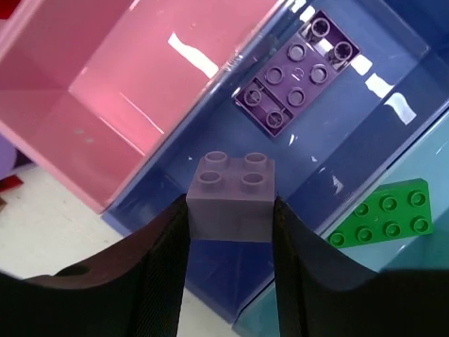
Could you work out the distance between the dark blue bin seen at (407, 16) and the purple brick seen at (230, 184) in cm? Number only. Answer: 13.6
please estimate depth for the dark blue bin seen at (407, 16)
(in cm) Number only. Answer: 19.2
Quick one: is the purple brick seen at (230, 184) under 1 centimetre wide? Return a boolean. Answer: false
